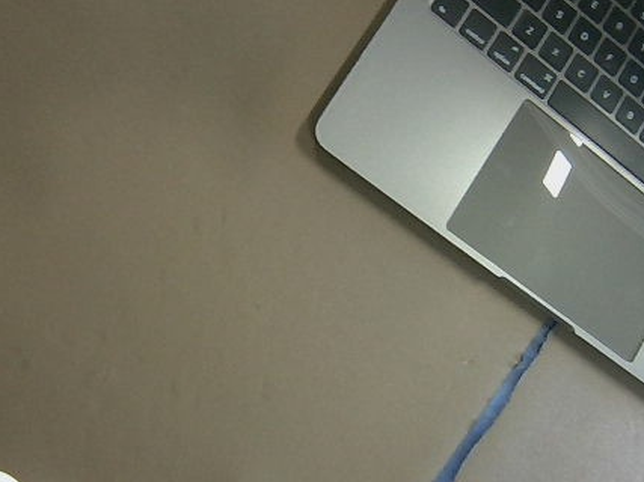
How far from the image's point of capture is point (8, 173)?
32.1cm

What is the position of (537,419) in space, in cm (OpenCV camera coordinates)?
(11.9, 9.9, 38.2)

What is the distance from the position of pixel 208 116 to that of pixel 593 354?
0.247 m

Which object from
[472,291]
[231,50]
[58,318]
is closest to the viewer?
[58,318]

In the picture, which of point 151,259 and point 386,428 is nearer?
point 151,259

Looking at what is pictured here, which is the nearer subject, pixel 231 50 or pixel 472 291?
pixel 231 50

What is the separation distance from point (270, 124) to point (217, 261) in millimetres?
73

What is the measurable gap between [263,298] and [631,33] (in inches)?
10.10

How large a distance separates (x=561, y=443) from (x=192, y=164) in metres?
0.251

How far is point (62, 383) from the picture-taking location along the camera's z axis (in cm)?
32.4

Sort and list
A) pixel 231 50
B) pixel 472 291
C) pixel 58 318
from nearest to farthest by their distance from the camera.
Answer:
pixel 58 318
pixel 231 50
pixel 472 291

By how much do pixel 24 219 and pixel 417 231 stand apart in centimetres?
19.1

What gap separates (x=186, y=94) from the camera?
1.120 feet

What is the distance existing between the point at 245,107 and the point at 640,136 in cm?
22.5

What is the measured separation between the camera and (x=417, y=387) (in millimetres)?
365

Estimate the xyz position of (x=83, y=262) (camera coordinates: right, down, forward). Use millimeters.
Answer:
(-110, 10, 328)

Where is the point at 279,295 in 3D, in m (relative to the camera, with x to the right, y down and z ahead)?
(-0.021, 0.028, 0.349)

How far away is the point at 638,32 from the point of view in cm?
40.1

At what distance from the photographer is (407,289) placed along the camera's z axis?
0.366 metres

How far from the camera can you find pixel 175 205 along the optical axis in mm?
339

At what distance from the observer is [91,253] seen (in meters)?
0.329

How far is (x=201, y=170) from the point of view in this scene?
34.2 cm
